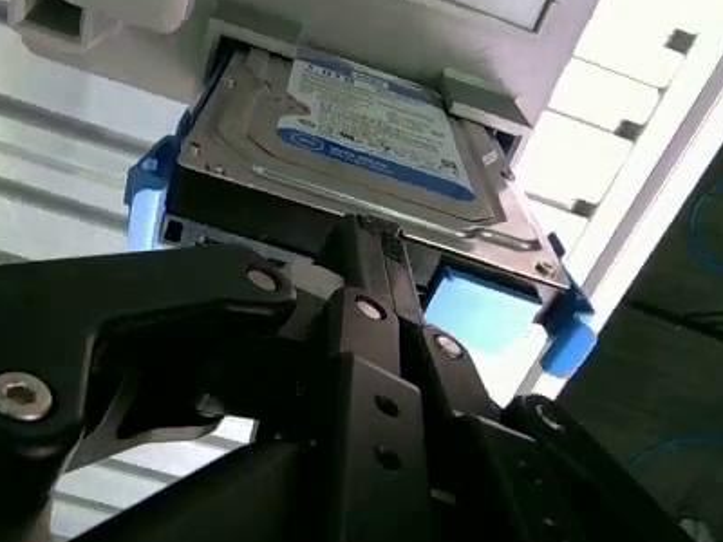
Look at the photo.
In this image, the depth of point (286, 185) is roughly 0.17 m.
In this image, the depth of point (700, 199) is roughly 1.23 m.
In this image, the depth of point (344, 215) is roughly 0.17 m.
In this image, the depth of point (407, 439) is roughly 0.09 m.
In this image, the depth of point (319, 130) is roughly 0.21 m.
